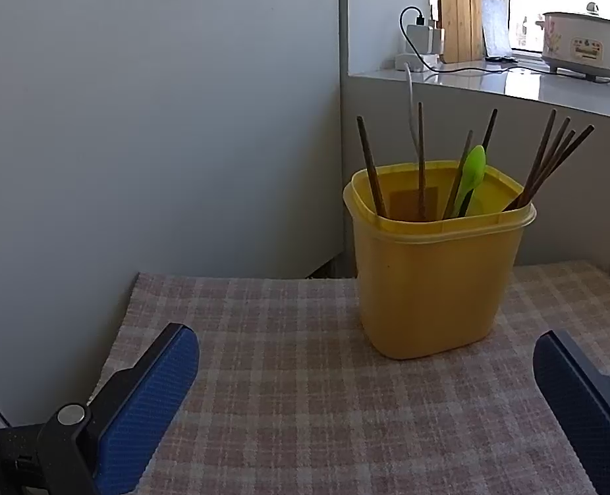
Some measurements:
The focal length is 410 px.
distance camera the yellow plastic holder at pixel (437, 280)
Measure in m. Return JSON.
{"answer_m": 0.269}
what depth is the white cabinet wall at pixel (97, 96) at
Measure in m. Return JSON.
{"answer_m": 0.313}
camera distance: the checked cloth at pixel (361, 458) less than point (546, 230)? Return JSON.
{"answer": true}
What's the range from the camera to point (414, 114), in m? Return JSON.
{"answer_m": 0.513}
